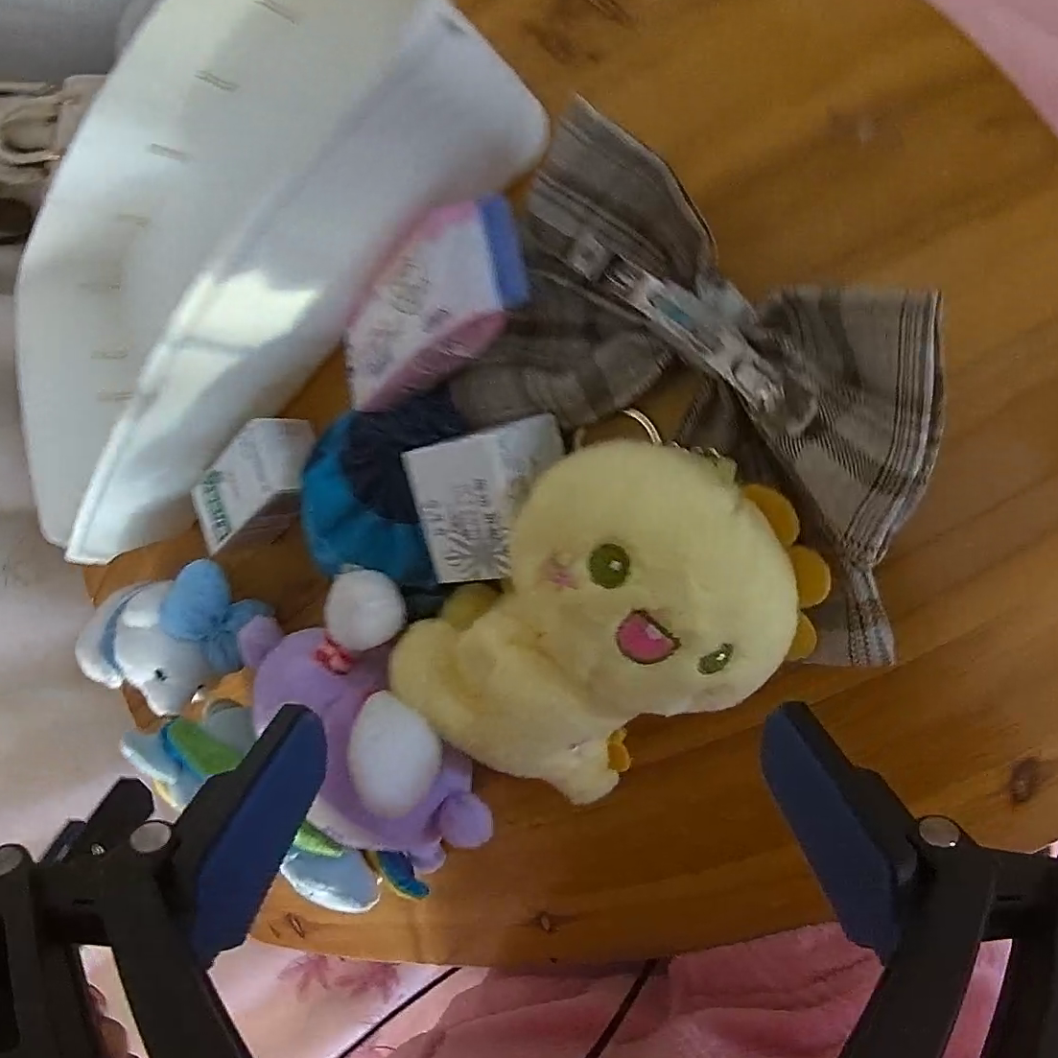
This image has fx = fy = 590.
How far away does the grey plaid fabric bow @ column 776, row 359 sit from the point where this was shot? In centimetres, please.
Approx. 13.9 centimetres
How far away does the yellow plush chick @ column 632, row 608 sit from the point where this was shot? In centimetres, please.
Approx. 12.5 centimetres
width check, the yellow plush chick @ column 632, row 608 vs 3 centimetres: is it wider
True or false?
True
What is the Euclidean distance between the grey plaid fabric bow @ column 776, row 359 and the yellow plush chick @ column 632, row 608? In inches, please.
Approx. 3.0 inches
